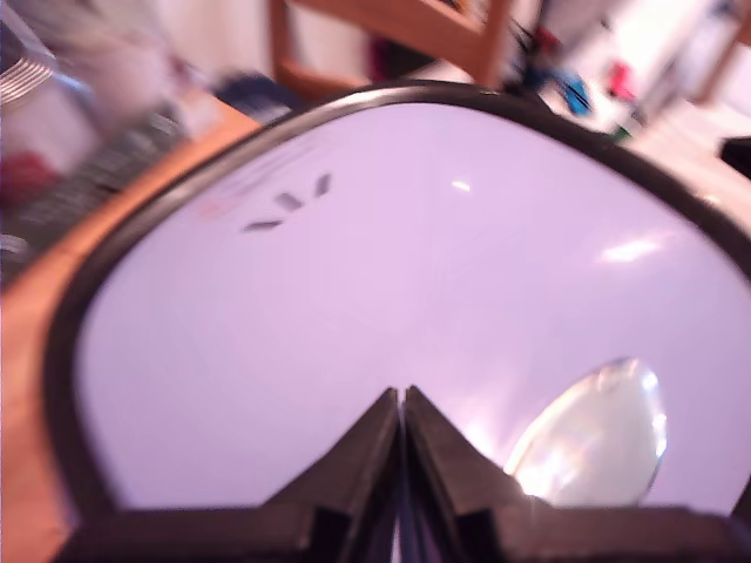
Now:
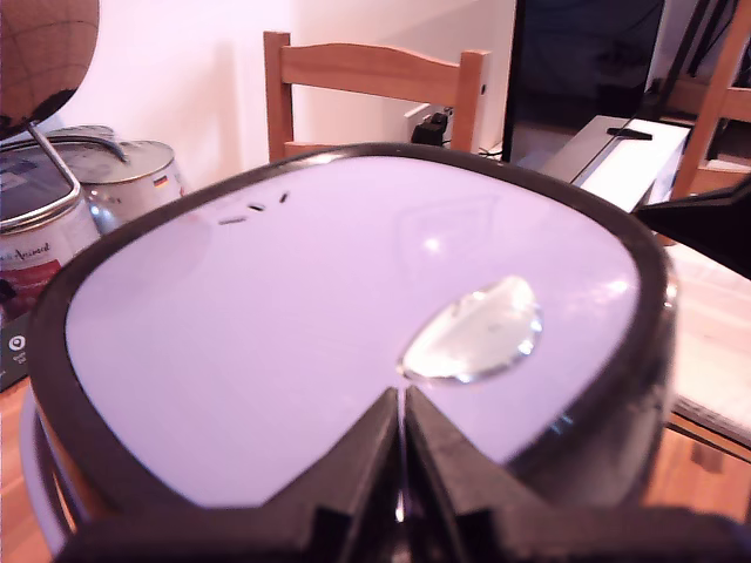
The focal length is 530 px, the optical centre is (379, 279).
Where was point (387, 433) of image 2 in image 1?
on the gripper
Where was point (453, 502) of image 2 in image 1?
on the gripper
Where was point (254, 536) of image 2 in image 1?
on the gripper
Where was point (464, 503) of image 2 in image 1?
on the gripper
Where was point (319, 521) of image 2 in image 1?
on the gripper
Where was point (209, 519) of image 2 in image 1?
on the gripper
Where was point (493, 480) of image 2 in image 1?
on the gripper
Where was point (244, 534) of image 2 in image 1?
on the gripper
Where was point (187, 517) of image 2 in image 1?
on the gripper
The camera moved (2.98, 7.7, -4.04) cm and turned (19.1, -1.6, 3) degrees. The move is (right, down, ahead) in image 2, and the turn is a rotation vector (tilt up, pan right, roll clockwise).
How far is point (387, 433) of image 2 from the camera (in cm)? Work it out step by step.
Same point in image 1: it moves with the camera, so can't triangulate
Estimated depth ≈ 10.6 cm
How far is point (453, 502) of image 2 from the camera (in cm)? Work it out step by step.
Same point in image 1: it moves with the camera, so can't triangulate
Estimated depth ≈ 7.9 cm
